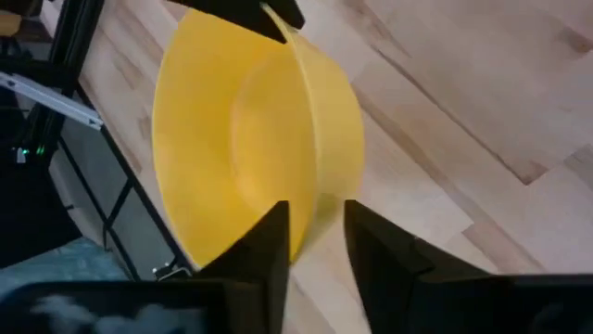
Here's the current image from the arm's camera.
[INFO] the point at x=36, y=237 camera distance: 86.3 in
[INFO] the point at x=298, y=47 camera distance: 3.7 in
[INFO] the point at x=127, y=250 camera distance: 84.1 in
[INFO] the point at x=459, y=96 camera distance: 9.1 in
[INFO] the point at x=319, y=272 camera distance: 12.4 in
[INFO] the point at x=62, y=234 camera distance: 91.1 in
